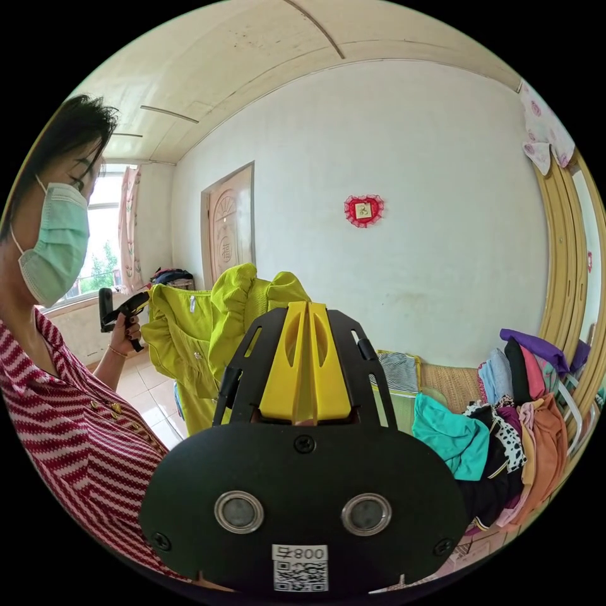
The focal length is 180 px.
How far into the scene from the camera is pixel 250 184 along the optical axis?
85.52 inches

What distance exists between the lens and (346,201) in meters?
1.68

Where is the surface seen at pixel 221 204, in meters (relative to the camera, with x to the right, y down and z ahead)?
(-1.423, -1.766, 2.504)

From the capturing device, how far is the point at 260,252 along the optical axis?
2.39 metres

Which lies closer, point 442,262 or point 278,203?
point 442,262

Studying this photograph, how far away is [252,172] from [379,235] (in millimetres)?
2058

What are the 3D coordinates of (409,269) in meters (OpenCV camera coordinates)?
(1.063, -0.398, 1.599)

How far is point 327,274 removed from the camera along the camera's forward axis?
2.04 m

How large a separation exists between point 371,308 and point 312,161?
188.8cm

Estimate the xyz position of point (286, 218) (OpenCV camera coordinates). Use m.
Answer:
(-0.244, -1.140, 2.063)

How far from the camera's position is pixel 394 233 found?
5.140 ft

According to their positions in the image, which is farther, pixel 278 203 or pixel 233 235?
pixel 233 235

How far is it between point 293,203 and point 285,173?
45.0 centimetres

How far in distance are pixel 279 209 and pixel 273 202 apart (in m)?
0.16

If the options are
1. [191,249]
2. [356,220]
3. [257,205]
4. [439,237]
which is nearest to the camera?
[439,237]

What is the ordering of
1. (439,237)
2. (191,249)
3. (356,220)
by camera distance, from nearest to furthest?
(439,237)
(356,220)
(191,249)

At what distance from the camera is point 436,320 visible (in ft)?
5.21

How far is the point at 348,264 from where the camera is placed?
1.89m

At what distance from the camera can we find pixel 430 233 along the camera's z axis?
1.39 m

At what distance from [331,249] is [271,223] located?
36.04 inches

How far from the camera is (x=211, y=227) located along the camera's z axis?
274.7 centimetres

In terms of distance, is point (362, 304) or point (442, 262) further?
point (362, 304)

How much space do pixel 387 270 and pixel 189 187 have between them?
3747 mm
